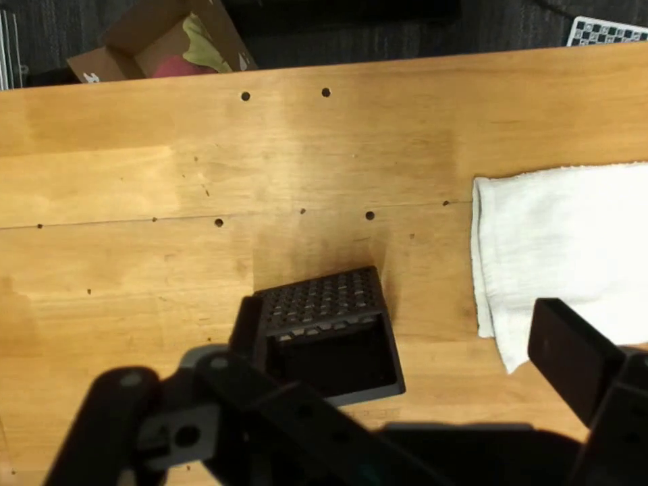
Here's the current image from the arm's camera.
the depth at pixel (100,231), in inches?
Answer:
It's about 20.9 inches away.
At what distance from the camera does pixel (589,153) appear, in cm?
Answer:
49.8 centimetres.
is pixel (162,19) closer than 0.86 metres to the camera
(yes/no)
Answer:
No.
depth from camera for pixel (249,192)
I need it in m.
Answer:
It's 0.516 metres away.
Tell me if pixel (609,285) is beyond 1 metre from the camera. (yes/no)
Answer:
No.
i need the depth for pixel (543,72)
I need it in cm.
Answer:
Roughly 48.1 centimetres.
